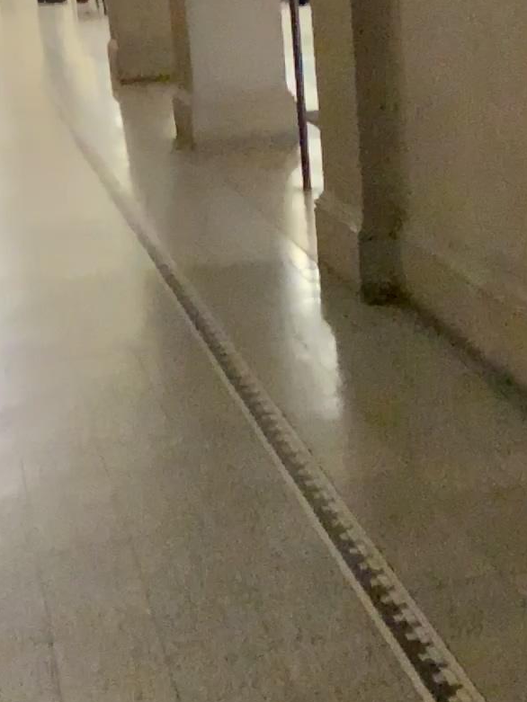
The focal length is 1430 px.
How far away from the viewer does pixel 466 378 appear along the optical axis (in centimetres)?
410

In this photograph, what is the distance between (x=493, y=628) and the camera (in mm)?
2696

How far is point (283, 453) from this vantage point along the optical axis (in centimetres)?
366

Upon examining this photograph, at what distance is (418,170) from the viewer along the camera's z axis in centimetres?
461

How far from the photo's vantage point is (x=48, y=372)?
14.7ft

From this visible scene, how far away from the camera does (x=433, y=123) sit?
14.5 feet

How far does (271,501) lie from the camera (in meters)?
3.38
